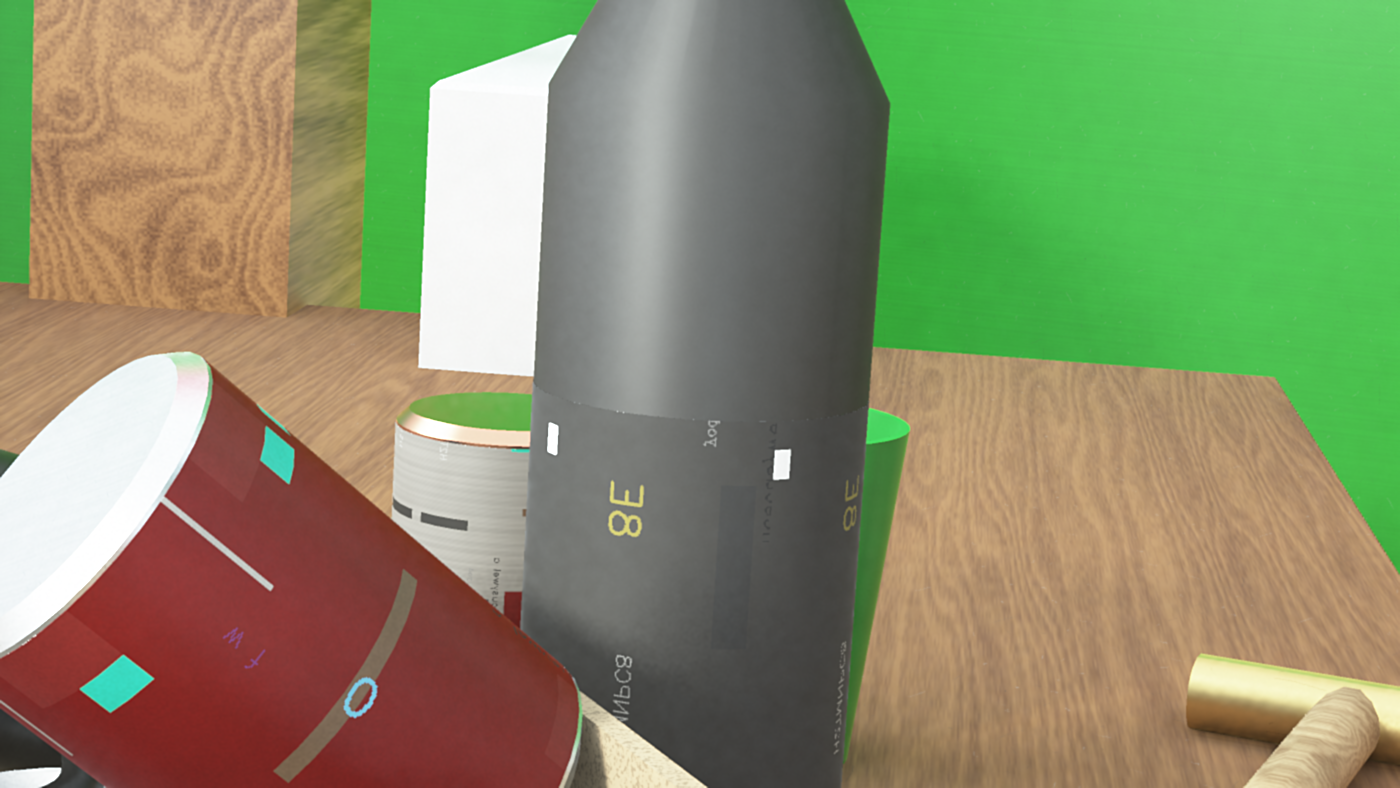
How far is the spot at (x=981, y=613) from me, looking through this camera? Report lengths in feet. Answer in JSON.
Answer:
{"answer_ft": 3.7}
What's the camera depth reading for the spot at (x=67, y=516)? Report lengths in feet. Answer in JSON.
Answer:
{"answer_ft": 1.7}
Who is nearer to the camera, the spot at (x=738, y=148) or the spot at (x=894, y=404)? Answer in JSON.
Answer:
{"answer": "spot at (x=738, y=148)"}
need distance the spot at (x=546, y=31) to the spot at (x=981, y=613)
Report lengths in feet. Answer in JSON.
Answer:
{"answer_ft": 6.5}
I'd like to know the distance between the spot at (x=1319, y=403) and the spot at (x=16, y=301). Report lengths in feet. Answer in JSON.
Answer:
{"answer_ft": 4.9}
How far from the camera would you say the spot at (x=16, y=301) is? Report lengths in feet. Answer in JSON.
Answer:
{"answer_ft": 5.8}
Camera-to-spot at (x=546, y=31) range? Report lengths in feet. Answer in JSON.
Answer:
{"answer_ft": 10.0}
